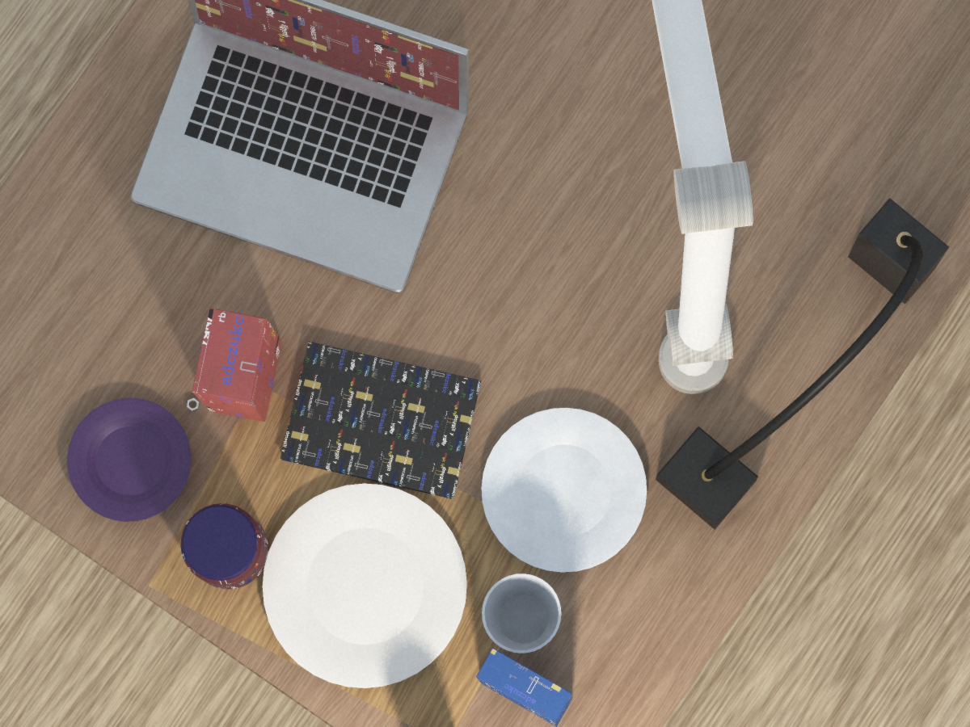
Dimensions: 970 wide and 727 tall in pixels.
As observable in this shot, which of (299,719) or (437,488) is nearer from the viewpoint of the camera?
(437,488)

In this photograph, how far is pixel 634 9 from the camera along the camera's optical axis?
3672mm

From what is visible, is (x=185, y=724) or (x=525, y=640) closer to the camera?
(x=525, y=640)

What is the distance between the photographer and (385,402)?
3.60 metres

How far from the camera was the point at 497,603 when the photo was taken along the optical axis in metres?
3.54

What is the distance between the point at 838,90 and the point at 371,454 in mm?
677

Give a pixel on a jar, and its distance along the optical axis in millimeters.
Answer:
[224,546], 3496 millimeters

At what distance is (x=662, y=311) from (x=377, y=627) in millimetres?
481

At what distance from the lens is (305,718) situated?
13.894ft

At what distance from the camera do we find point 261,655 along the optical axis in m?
3.58

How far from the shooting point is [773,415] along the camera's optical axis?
3.60m

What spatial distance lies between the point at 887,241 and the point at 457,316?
1.639 feet

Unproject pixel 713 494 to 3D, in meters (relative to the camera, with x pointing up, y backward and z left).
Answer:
(-0.145, -3.534, -0.253)

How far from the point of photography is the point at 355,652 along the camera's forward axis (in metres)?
3.57

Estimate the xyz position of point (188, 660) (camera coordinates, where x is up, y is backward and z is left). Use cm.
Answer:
(-39.6, -425.1, 39.5)

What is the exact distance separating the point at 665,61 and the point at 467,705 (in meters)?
0.91

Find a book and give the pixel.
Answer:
(381,420)

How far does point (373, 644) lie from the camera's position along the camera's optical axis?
3.58 m
